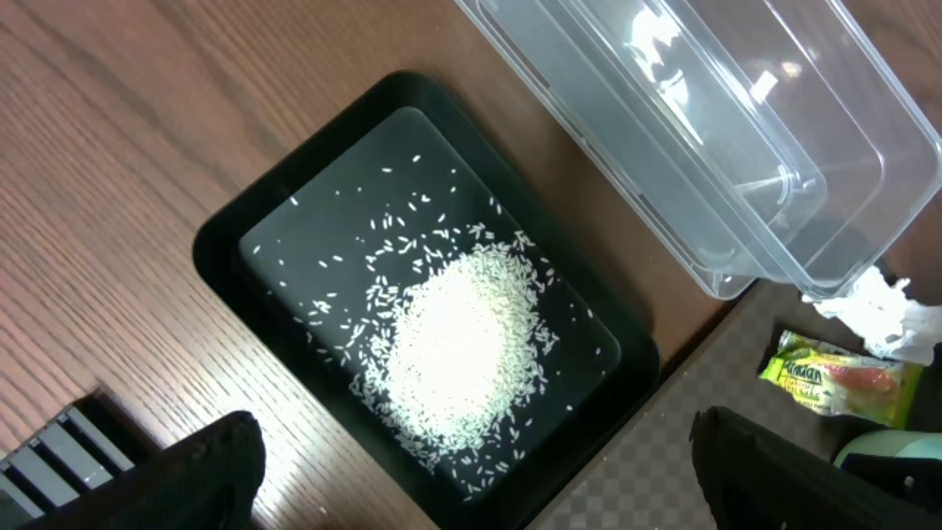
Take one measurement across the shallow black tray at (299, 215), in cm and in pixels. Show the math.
Actual span ≈ 29.2 cm
Opposite edges: (294, 152), (585, 463)
Apparent span = √((585 - 294)² + (463 - 152)²) = 426 px
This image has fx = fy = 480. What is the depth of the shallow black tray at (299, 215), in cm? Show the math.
Distance = focal length · actual span / apparent span = 480 · 29.2 / 426 = 32.9 cm
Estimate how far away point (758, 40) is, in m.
0.335
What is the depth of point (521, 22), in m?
0.321
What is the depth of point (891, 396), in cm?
38.4
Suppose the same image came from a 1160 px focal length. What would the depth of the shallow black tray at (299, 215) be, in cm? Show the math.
Distance = focal length · actual span / apparent span = 1160 · 29.2 / 426 = 79.5 cm
